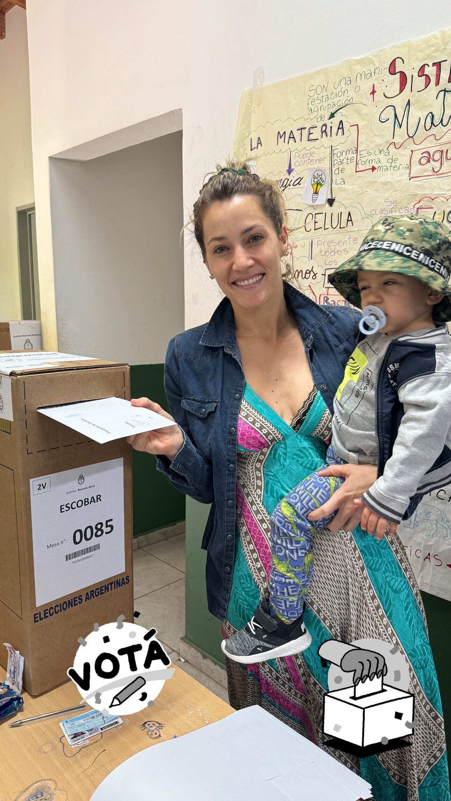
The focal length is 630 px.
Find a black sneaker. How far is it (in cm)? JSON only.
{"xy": [266, 638], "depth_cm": 98.0}
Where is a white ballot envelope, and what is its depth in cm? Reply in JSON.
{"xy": [106, 418], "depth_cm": 81.7}
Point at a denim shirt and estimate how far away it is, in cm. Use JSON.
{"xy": [219, 411], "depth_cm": 103.7}
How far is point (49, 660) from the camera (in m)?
0.85
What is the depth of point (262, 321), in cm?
105.1
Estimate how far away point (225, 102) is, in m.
1.42
